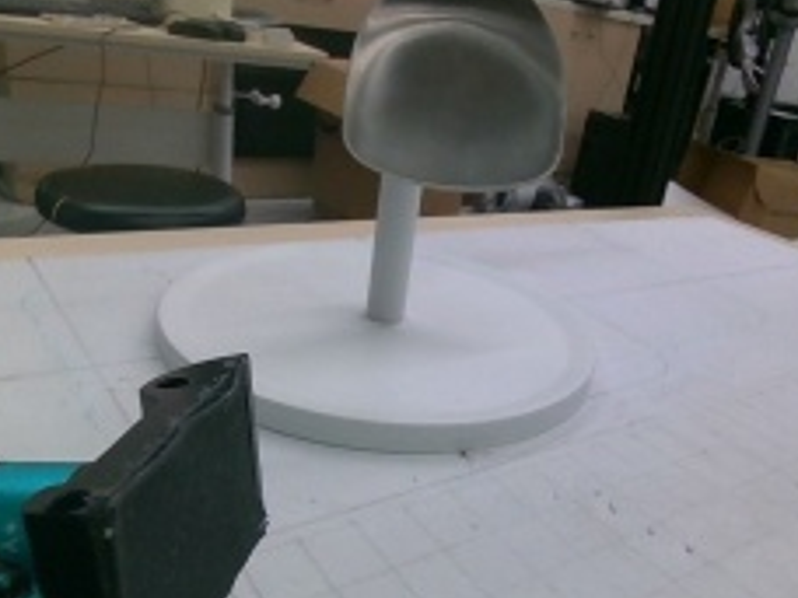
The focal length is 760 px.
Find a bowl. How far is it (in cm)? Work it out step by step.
Location: (456, 64)
Opposite edges: (351, 68), (558, 68)
Size in pixels = 558 − 351 = 207 px
Real size ≈ 8.0 cm
Depth = focal length × real size ÷ size in pixels = 760 × 8.0 ÷ 207 = 29.4 cm
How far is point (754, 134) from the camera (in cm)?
349.5
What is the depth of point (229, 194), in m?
1.267
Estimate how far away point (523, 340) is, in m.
0.377
